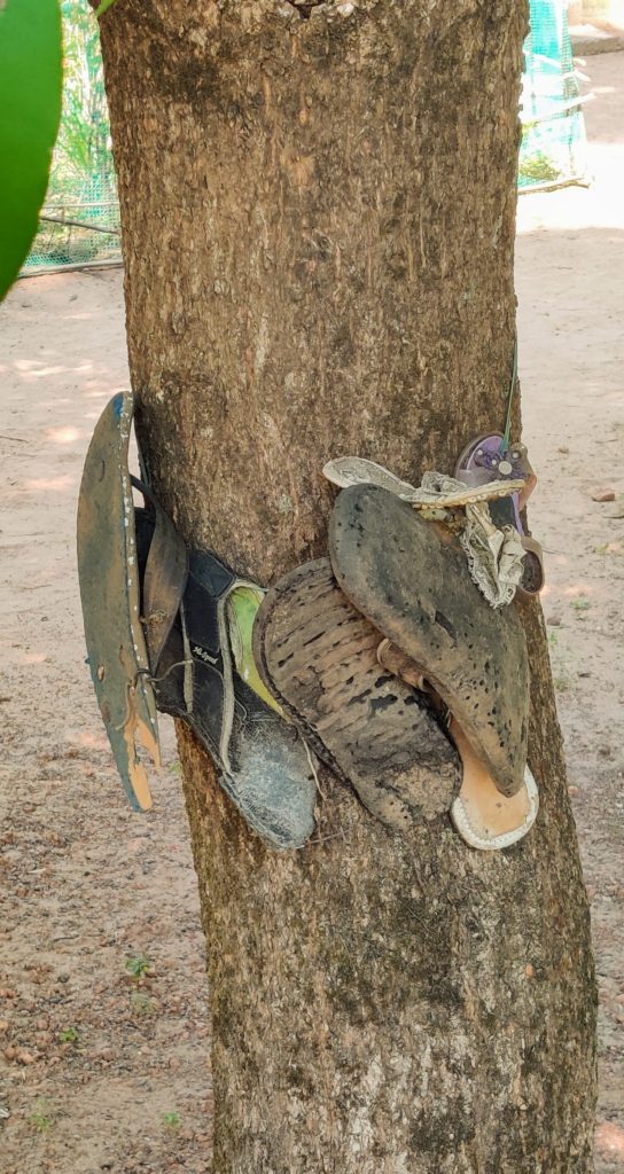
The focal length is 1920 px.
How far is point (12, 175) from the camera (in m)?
0.56
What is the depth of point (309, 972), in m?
1.19
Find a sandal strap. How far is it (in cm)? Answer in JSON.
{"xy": [161, 578], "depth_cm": 116.4}
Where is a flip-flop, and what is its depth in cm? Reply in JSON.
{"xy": [116, 601], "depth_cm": 117.7}
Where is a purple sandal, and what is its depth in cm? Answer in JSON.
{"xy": [509, 508], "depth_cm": 120.6}
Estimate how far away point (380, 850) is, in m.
1.17
